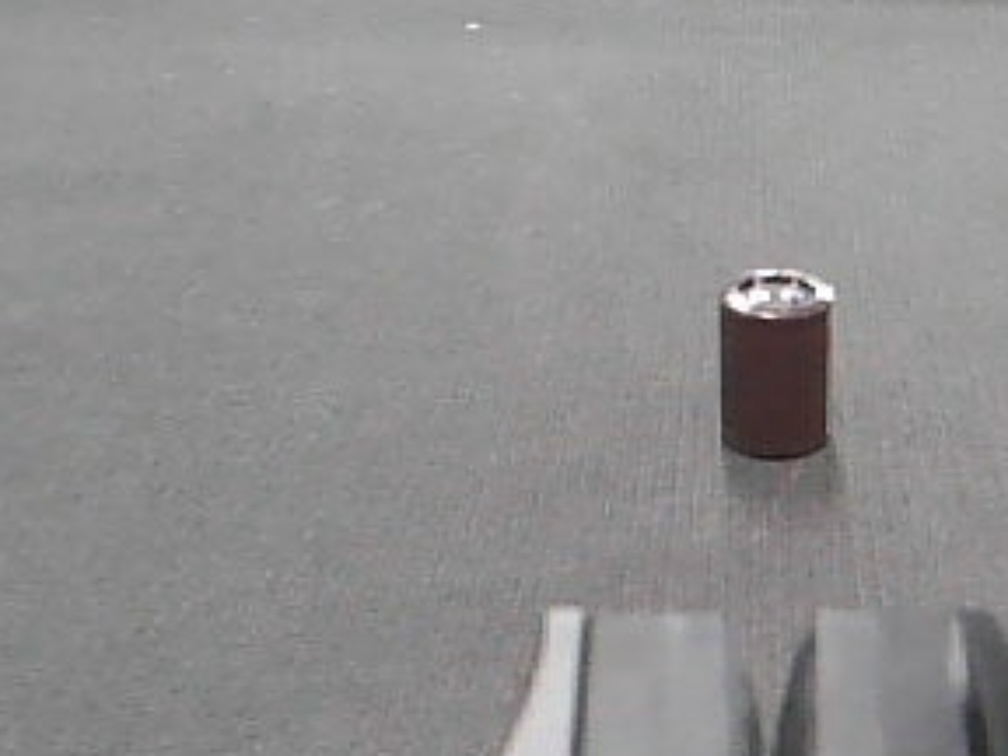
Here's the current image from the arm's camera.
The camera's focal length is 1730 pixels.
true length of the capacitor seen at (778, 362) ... 0.049 metres
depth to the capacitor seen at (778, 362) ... 0.435 metres
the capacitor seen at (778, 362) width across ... 0.028 metres
